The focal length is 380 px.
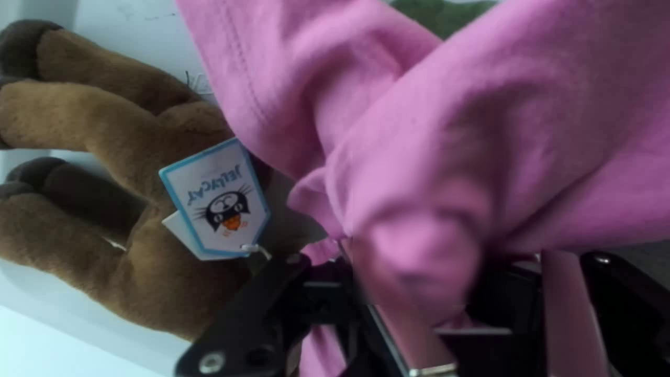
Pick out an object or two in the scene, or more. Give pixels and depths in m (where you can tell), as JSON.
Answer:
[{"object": "pink cloth", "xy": [366, 104]}, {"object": "brown plush toy", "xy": [121, 210], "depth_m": 0.191}]

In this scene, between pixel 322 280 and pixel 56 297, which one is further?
pixel 56 297

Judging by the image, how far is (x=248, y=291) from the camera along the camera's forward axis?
0.104 metres

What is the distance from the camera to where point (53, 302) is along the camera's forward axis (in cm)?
23.6

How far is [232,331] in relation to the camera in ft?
0.287

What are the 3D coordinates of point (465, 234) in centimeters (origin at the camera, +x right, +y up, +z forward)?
(3.8, -1.3, 11.3)

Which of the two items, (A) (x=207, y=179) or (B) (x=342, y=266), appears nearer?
(B) (x=342, y=266)

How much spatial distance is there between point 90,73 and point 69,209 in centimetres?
6.5

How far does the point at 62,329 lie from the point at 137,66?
0.598 ft

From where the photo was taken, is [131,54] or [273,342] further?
[131,54]

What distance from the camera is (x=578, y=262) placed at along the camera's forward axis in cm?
11.3

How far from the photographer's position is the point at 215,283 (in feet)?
0.565

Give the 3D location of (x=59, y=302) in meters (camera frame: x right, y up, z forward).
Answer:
(-0.169, -0.069, 0.235)

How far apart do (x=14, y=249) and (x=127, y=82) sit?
86 mm

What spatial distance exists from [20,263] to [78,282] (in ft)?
0.092

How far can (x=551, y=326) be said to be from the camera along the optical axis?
0.284 ft

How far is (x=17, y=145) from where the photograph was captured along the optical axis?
0.156 metres

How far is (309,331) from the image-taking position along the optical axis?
0.114 m
